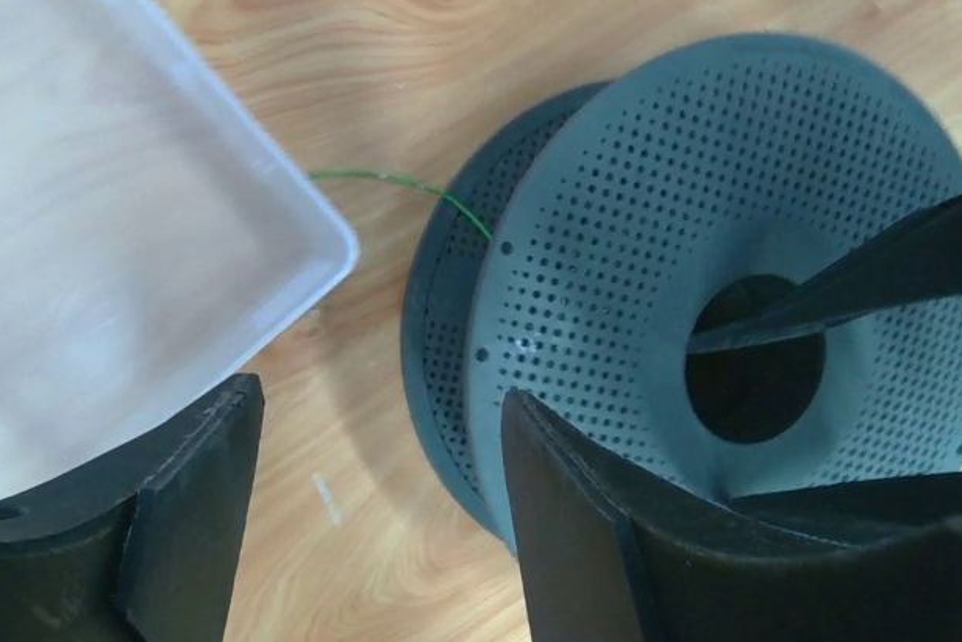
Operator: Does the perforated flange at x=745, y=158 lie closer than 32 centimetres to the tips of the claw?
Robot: yes
